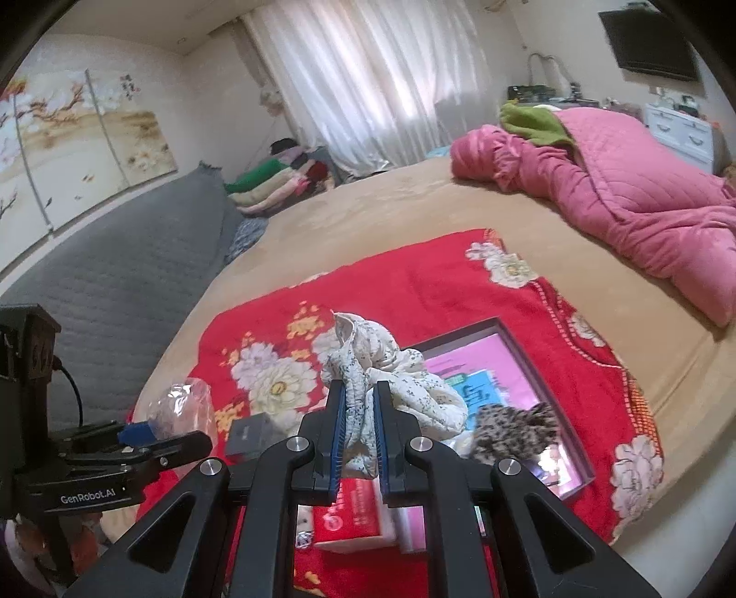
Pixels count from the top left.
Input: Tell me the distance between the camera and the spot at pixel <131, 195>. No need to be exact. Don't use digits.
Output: one hundred five centimetres
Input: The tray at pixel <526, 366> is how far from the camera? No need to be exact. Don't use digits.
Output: thirty-five centimetres
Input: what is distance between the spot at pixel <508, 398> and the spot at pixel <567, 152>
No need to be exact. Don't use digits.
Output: eighty-two centimetres
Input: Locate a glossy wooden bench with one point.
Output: not in the image
